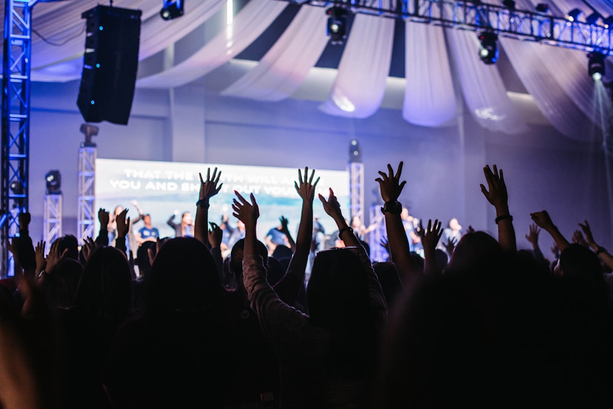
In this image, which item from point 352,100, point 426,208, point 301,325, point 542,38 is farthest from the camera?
point 426,208

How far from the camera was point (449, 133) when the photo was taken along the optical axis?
13.1 meters

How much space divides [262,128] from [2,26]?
18.7 feet

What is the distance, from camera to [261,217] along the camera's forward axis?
1045 centimetres

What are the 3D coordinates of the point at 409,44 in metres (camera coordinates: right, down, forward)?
(1.77, -2.73, 10.03)

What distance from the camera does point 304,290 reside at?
125 inches

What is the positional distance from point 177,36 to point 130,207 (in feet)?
9.17

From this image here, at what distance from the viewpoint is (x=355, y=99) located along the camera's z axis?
10453 millimetres

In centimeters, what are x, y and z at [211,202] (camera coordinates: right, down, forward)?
(-160, -4, 984)

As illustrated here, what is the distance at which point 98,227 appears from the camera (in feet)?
29.8

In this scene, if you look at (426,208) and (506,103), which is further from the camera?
(426,208)

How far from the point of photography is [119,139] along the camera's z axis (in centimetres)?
1066

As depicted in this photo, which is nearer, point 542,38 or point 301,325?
point 301,325

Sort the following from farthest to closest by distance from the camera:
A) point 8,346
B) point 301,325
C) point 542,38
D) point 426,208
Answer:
point 426,208 > point 542,38 > point 301,325 > point 8,346

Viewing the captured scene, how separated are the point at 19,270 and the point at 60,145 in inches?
313

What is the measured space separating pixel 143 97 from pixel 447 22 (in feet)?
18.5

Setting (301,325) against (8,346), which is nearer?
(8,346)

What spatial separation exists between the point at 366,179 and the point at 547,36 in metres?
4.81

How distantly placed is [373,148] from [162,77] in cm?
501

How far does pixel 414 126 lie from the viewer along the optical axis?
1306cm

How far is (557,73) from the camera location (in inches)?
398

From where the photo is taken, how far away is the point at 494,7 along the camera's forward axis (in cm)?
841

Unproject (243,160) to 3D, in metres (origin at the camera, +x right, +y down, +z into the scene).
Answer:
(-1.24, -0.87, 11.61)
